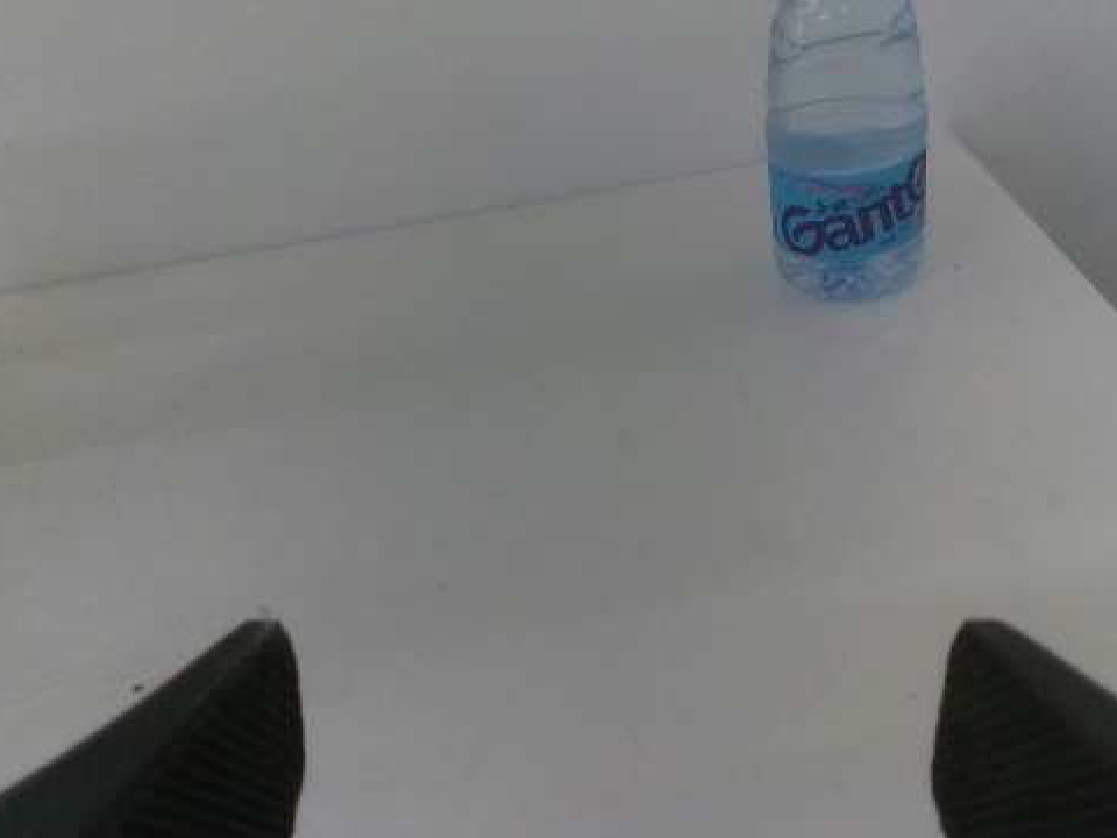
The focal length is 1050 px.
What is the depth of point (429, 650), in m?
0.332
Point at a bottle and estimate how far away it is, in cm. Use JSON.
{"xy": [845, 117], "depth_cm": 42.0}
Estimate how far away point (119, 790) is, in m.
0.080
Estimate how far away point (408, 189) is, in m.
0.626
